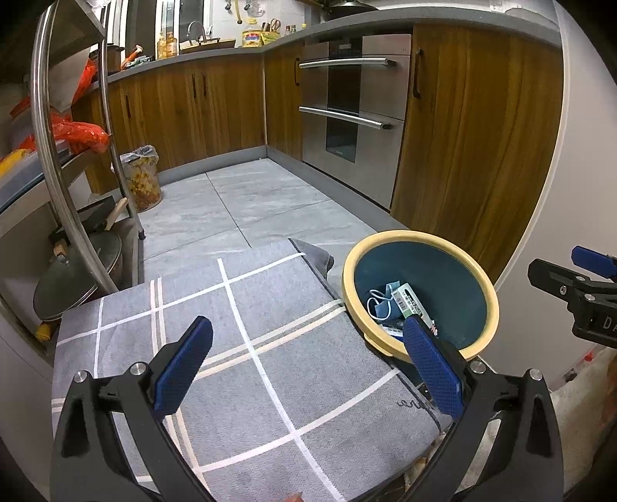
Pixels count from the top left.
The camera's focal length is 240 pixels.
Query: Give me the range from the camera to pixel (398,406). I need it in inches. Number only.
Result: 8.1
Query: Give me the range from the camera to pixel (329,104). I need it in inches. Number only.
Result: 31.8
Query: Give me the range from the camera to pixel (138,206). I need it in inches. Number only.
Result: 38.8
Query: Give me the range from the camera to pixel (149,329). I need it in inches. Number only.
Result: 11.0
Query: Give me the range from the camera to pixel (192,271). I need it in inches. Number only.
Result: 14.7
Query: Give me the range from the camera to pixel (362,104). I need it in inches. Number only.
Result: 26.4
